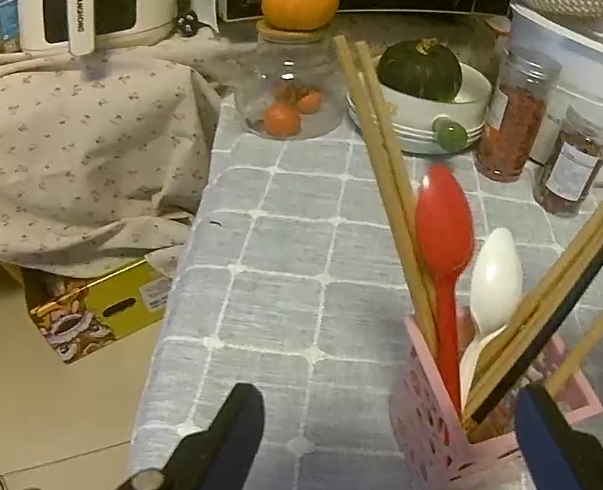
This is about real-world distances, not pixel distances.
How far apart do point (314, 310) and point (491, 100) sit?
294 millimetres

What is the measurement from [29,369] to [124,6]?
578 mm

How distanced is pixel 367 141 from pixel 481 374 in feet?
0.457

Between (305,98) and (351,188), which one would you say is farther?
(305,98)

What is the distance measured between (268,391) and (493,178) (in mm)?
339

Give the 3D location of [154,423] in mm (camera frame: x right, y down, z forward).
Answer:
(-101, 113, 263)

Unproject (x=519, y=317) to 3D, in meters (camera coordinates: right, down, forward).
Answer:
(0.110, 0.037, 0.203)

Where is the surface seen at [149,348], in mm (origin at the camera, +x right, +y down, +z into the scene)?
(-251, 160, 675)

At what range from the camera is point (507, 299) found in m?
0.190

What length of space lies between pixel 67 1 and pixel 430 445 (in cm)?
54.3

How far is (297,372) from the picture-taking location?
290mm

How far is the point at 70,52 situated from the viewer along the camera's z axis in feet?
1.438

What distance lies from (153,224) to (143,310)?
5.69 inches

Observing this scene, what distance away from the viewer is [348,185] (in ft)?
1.441

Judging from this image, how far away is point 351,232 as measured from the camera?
38.9cm

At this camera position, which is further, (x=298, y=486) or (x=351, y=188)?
(x=351, y=188)

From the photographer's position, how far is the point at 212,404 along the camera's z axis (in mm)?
273

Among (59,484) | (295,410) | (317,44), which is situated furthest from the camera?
(59,484)

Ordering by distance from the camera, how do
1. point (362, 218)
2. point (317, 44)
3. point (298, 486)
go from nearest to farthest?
point (298, 486) → point (362, 218) → point (317, 44)

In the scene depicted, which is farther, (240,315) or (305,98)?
(305,98)

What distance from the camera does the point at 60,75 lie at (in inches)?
18.82

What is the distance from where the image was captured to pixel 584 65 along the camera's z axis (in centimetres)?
35.7

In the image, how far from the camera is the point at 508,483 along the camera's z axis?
22.1 cm
